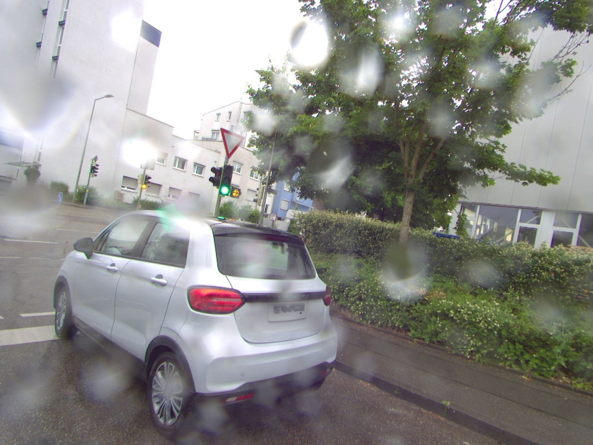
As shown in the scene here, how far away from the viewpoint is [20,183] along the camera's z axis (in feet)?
103

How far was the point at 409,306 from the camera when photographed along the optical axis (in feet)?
20.8

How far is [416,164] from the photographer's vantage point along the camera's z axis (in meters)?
8.15

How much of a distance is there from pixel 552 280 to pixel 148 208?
33.1 metres

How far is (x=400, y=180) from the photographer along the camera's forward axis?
27.8ft

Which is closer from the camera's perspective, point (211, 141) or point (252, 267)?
point (252, 267)

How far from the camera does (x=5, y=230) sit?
42.9 ft

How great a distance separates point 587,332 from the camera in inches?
189

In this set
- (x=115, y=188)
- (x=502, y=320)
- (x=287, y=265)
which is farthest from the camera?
(x=115, y=188)

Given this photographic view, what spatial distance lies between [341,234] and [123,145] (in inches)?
1232

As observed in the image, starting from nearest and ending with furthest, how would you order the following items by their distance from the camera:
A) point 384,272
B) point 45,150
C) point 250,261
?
point 250,261
point 384,272
point 45,150

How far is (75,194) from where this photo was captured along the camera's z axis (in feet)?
96.4

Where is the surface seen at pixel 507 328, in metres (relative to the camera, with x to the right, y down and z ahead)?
(3.04, 1.47, 5.19)

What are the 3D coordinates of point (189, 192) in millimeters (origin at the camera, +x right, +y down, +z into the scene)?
(-12216, -3290, 42180)

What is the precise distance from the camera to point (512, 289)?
6.78 metres

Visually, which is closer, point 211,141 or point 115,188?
point 115,188

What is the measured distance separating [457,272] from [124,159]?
1359 inches

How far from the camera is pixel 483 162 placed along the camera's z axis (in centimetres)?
726

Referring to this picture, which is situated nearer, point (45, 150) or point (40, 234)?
point (40, 234)

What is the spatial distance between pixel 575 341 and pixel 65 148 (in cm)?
3519

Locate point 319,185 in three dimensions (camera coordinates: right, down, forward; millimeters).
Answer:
(955, -1433, 15038)

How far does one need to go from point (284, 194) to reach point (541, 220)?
138 feet

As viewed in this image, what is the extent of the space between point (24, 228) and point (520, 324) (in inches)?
654
